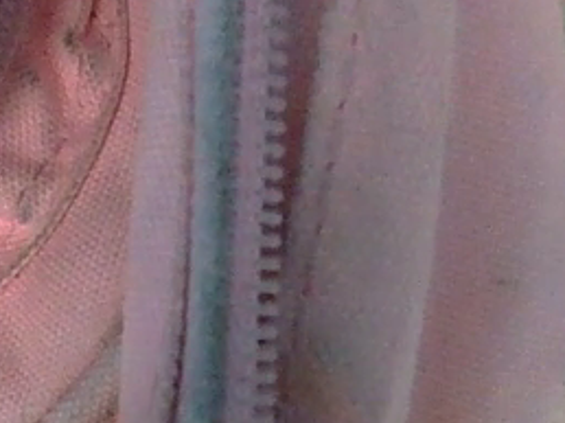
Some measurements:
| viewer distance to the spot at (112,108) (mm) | 139 |
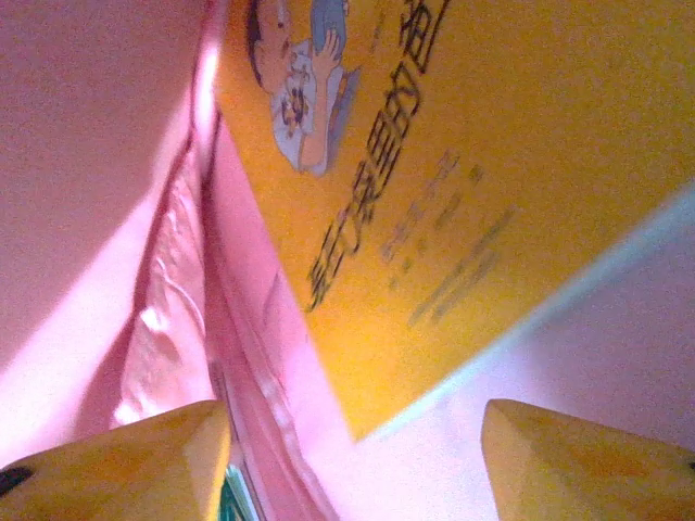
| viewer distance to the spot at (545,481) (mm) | 65 |
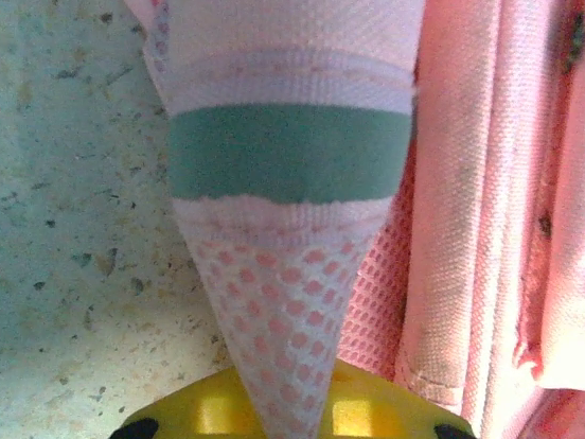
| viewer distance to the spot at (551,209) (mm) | 119 |
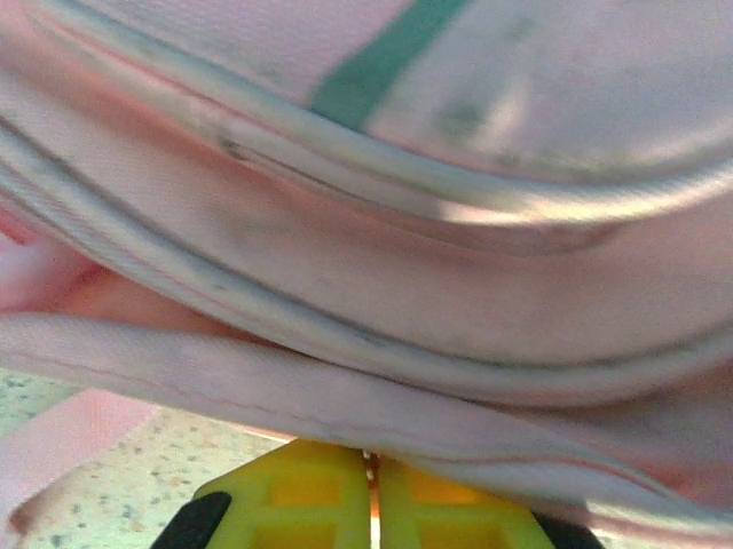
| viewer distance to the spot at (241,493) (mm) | 64 |
